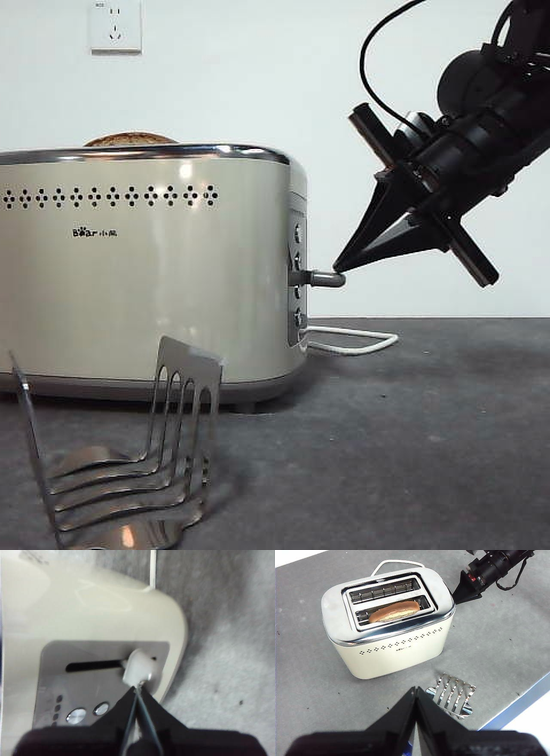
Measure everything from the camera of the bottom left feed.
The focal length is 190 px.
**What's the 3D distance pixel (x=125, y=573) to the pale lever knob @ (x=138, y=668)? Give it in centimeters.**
19.4

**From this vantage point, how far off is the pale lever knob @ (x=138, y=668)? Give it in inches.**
5.3

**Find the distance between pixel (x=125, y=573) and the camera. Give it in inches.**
11.1

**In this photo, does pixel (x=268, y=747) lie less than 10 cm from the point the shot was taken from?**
no

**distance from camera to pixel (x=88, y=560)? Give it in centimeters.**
35.5

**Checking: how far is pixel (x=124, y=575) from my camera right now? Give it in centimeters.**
28.3

